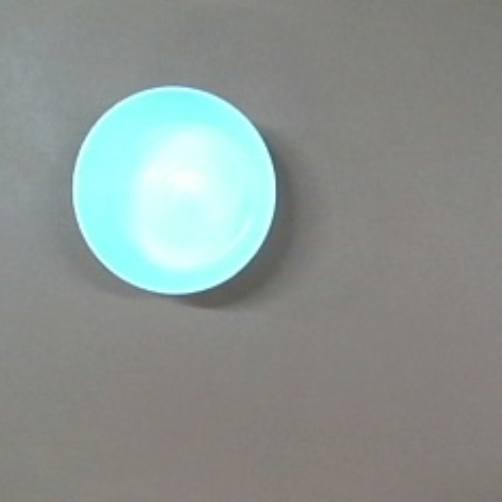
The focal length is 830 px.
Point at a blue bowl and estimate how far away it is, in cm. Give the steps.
Pixel: (171, 191)
Edge pixels: (174, 86), (174, 295)
Size in pixels = 295 - 86 = 209 px
Physical size ≈ 12.3 cm
Distance = focal length * physical size / size in pixels = 830 * 12.3 / 209 = 48.8 cm
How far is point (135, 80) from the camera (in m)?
0.520
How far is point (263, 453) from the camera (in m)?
0.543
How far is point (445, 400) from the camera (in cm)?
53.5
